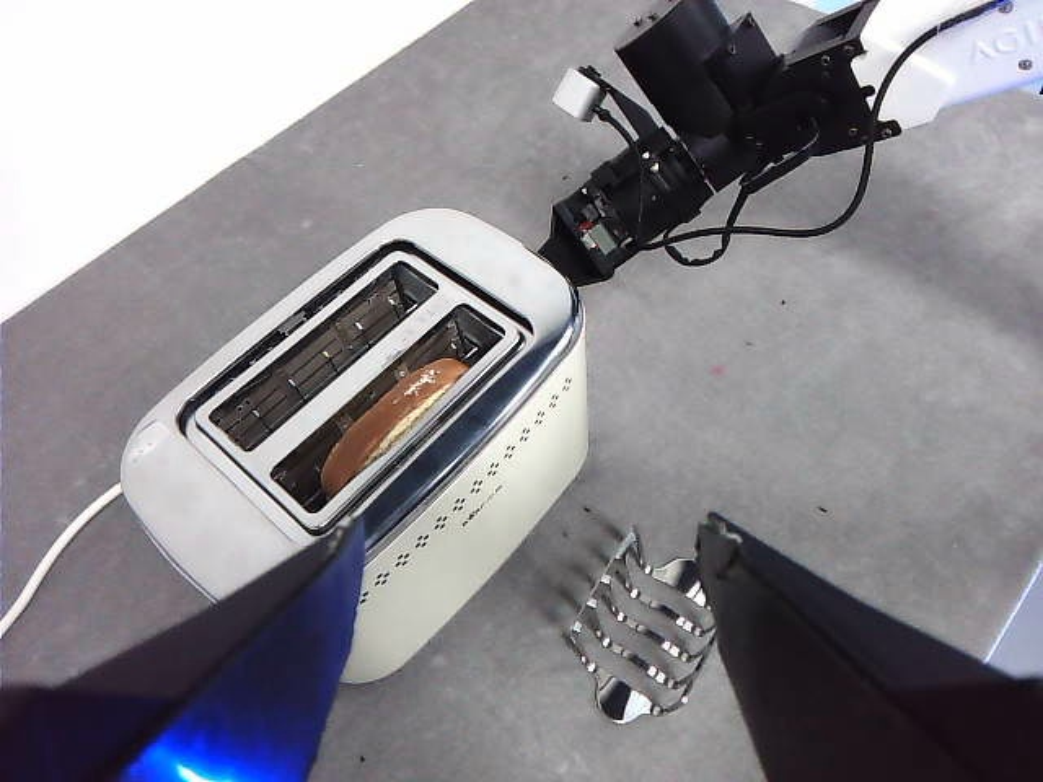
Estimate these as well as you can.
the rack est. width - 9 cm
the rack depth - 49 cm
